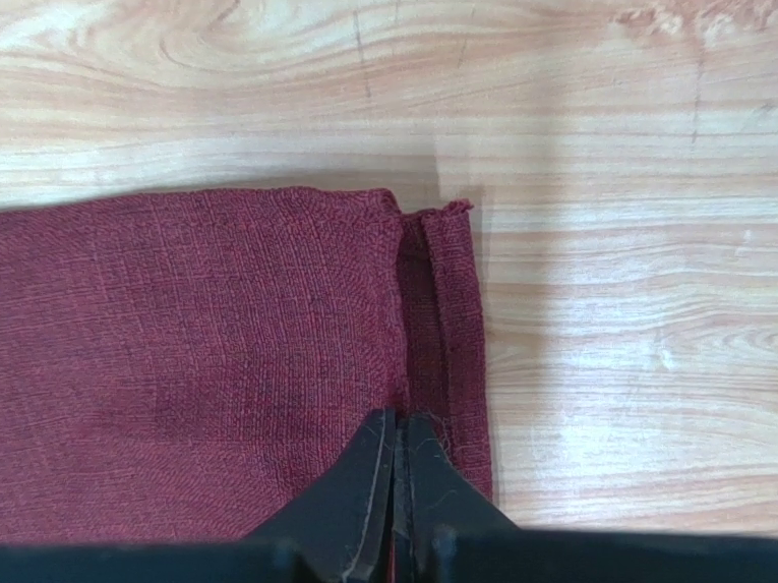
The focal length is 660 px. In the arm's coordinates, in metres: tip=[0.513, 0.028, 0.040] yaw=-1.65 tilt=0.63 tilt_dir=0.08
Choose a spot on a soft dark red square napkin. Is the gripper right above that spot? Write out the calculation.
Soft dark red square napkin: pixel (92, 370)
Spot straight below the gripper: (400, 397)
Gap right in the image ≈ -0.081 m
Gap up in the image ≈ 0.007 m
Image right, in the arm's axes = (cos(yaw), sin(yaw)) = (cos(-1.65), sin(-1.65)) = (-0.079, -0.997)
Image up, in the arm's axes = (-sin(yaw), cos(yaw)) = (0.997, -0.079)
Move = gap right × image right + gap up × image up = -0.081 × (-0.079, -0.997) + 0.007 × (0.997, -0.079) = (0.013, 0.080) m
New position = tip + move = (0.513, 0.028) + (0.013, 0.080) = (0.526, 0.108) m
Length of the move = √(0.013² + 0.080²) = 0.081 m
Lined up (within 0.02 m)? 0.081 ≥ 0.02, so no
